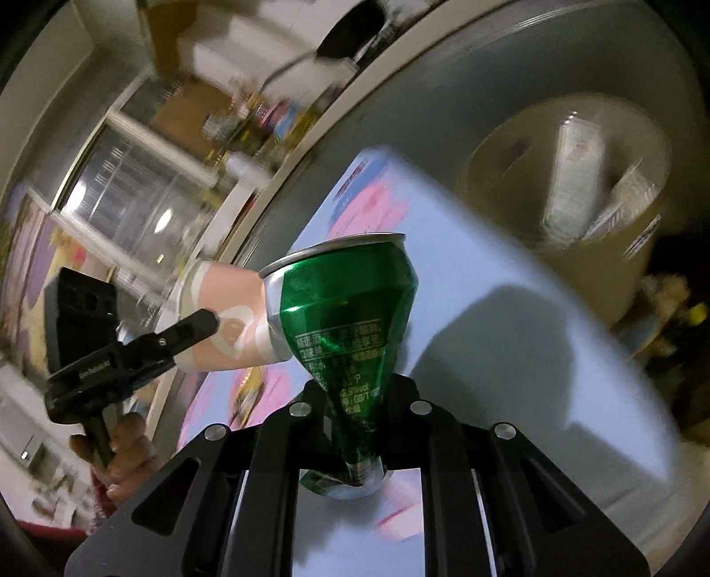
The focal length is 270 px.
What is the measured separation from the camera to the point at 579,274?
11.3 cm

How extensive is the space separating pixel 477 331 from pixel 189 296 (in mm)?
186

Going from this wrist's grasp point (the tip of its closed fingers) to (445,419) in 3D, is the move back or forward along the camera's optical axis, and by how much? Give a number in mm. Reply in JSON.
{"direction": "back", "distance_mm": 54}

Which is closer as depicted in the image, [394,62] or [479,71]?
[479,71]

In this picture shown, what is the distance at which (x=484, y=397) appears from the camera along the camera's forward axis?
11.9 cm

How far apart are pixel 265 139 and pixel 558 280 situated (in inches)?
56.28

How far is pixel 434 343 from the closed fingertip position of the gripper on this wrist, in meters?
0.056

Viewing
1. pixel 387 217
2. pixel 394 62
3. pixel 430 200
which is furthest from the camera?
pixel 394 62

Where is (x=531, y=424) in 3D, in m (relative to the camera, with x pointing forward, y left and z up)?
(0.093, -0.077, -0.058)

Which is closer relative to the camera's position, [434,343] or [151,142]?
[434,343]

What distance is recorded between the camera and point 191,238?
1.257m

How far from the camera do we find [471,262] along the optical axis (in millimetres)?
162

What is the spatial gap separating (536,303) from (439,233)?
0.328ft

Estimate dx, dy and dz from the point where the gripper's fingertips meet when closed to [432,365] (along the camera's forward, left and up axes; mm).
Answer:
(25, -43, -6)

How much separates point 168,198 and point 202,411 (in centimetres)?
131.9

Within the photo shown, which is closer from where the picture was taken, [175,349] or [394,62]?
[175,349]

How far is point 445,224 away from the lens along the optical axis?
0.198 m

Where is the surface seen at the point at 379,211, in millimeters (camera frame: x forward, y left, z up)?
(301, -25, 92)

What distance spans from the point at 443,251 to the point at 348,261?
13.0cm

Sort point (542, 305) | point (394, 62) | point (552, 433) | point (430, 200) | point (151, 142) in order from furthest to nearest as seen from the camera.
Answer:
point (151, 142) > point (394, 62) > point (430, 200) > point (542, 305) > point (552, 433)

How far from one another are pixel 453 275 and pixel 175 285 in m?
1.489

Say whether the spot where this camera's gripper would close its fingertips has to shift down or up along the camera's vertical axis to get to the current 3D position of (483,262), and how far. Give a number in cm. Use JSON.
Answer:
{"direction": "up", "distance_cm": 5.4}

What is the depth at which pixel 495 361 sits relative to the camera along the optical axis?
0.123 metres

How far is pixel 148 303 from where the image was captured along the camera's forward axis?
1.245 meters

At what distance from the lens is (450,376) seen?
5.55 inches

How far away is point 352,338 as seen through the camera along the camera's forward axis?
0.247ft

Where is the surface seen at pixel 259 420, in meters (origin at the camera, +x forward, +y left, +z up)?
(0.295, 0.119, -0.157)
